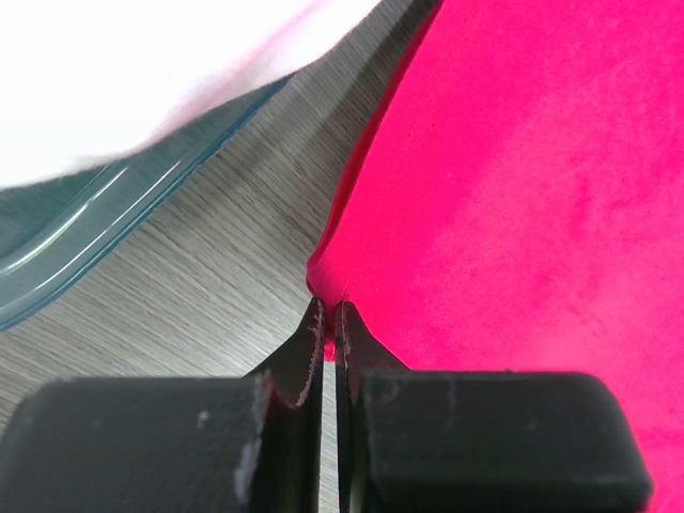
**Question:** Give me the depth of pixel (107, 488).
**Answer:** Around 1.1 in.

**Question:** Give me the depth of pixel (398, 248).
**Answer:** Around 7.6 in.

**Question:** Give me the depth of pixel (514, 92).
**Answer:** Around 7.3 in.

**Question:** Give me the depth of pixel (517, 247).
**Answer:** Around 8.2 in.

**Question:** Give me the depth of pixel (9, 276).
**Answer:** Around 6.2 in.

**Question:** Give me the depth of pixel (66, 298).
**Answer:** Around 6.7 in.

